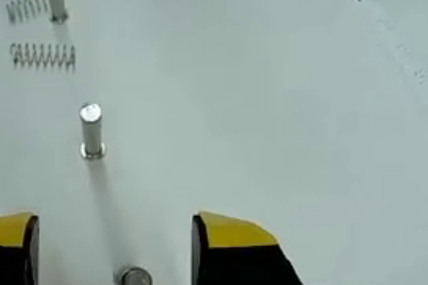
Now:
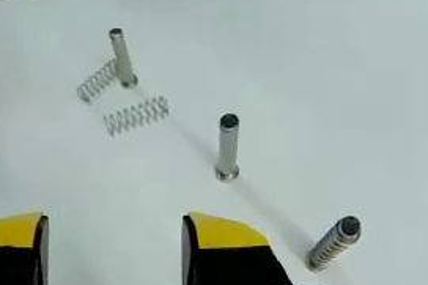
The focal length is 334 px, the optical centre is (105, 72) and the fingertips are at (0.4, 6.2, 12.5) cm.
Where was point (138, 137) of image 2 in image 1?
[36, 77]
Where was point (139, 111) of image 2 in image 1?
[47, 52]
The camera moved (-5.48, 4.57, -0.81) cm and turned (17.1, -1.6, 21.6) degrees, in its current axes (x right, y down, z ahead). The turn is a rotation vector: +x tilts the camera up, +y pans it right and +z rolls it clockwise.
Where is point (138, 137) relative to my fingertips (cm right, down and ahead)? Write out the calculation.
Same point in image 1: (36, 77)
Lens distortion: small
Corrected for the turn = (36, 77) rotated by (-17.1, 1.6, -21.6) degrees = (68, 203)
Disparity in x = 68 − 138 = -70 px
Pixels from centre = 68 − 105 = -37 px
Depth = (focal length × move right − pixels from centre × move ahead) / disparity = (334 × (-5.48) − (-37) × (-0.81)) / (-70) = (-1830.32 − 29.97) / (-70) = -1860.29 / (-70) = 26.6 cm
Right of the camera = (x − centre x) × depth / focal length = (138 − 105) × 26.6 / 334 = 2.6 cm
Down from the camera = (y − centre y) × depth / focal length = (137 − 72) × 26.6 / 334 = 5.2 cm
Offset = (right, down, depth) − fingertips = (2.6, 5.2, 26.6) − (0.4, 6.2, 12.5) = (2.2, -1.0, 14.1) cm
Is that point where the fingertips would close? no
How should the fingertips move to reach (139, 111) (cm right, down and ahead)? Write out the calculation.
Same point in image 1: (47, 52)
Lens distortion: small
Corrected for the turn = (47, 52) rotated by (-17.1, 1.6, -21.6) degrees = (70, 173)
Disparity in x = 70 − 139 = -69 px
Pixels from centre = 70 − 105 = -35 px
Depth = (focal length × move right − pixels from centre × move ahead) / disparity = (334 × (-5.48) − (-35) × (-0.81)) / (-69) = (-1830.32 − 28.35) / (-69) = -1858.67 / (-69) = 26.9 cm
Right of the camera = (x − centre x) × depth / focal length = (139 − 105) × 26.9 / 334 = 2.7 cm
Down from the camera = (y − centre y) × depth / focal length = (111 − 72) × 26.9 / 334 = 3.1 cm
Offset = (right, down, depth) − fingertips = (2.7, 3.1, 26.9) − (0.4, 6.2, 12.5) = (2.3, -3.1, 14.4) cm
Is that point where the fingertips would close? no
